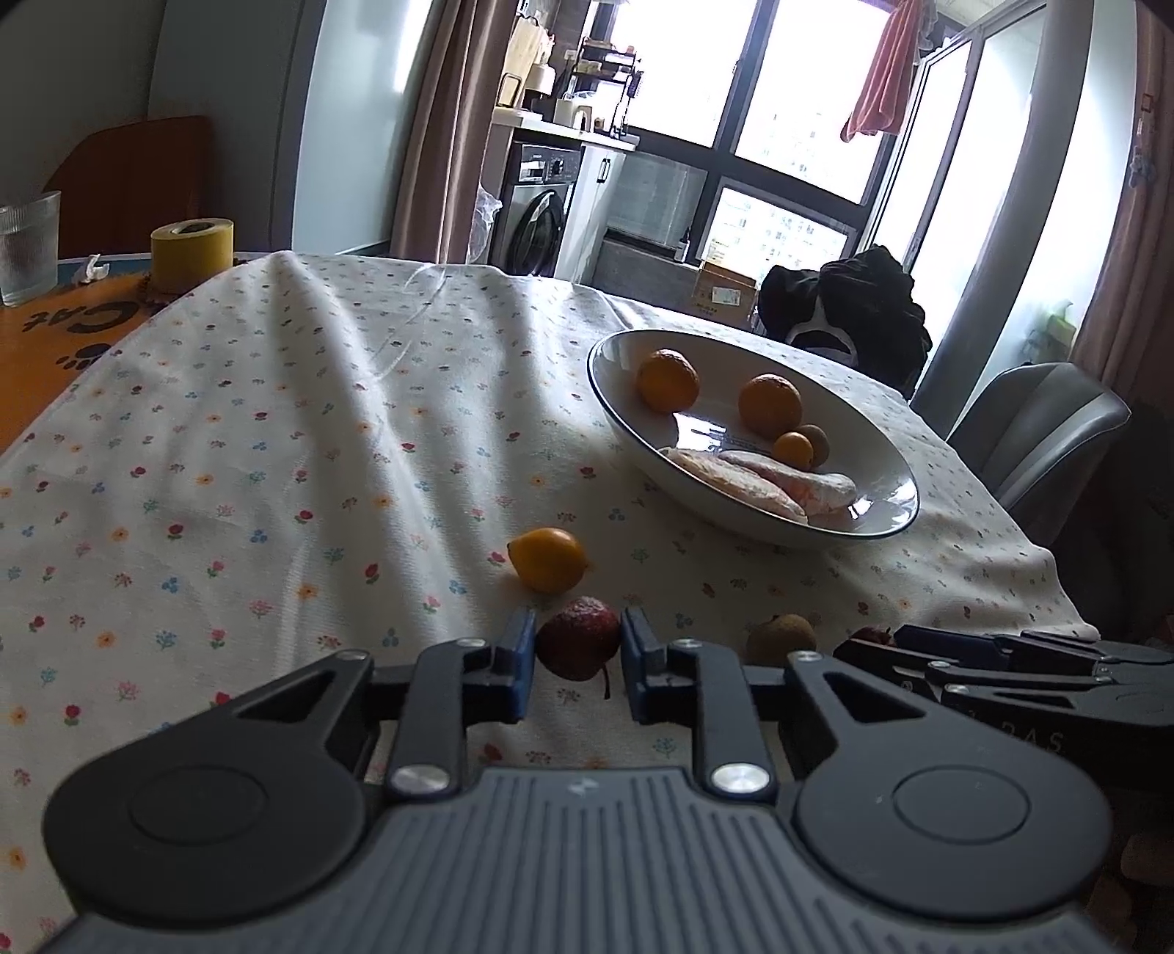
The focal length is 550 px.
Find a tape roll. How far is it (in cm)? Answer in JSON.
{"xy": [193, 249], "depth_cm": 33.9}
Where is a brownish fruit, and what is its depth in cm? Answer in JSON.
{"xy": [768, 398], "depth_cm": 33.8}
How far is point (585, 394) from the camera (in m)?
0.345
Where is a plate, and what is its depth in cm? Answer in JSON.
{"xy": [886, 505], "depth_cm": 27.8}
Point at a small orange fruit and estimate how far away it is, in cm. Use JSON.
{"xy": [666, 379], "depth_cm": 31.8}
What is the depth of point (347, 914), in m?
0.036
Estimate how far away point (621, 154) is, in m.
2.382
